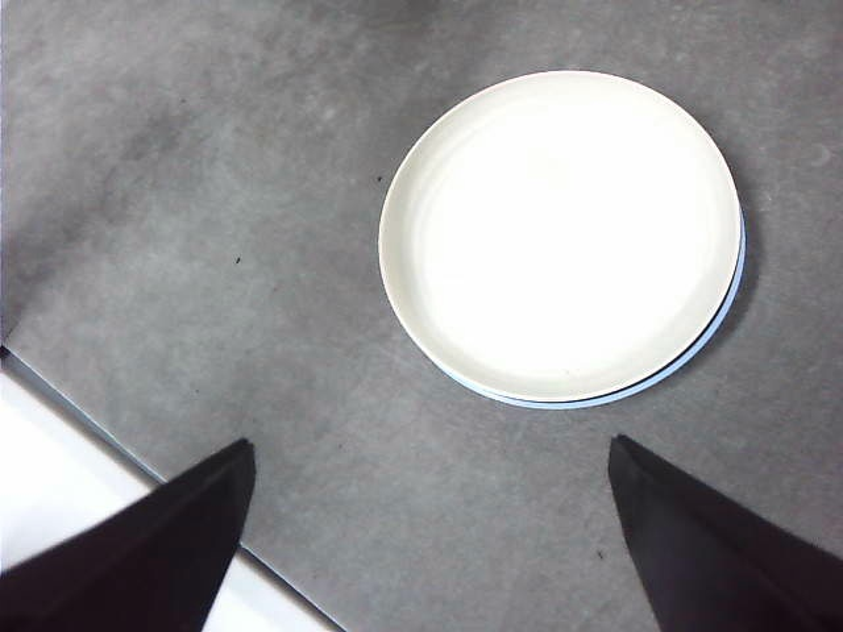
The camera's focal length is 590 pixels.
In which direction, right or left, would the blue plate at (639, 387) travel across the frame if it were brought toward the middle?
left
From the point of view of a person staring straight into this camera, is the white plate at (560, 231) toward their right or left?
left
Which way, right or left, should the white plate at (560, 231) be pushed, as seen from the camera, to bring it to the middle of the picture?
left
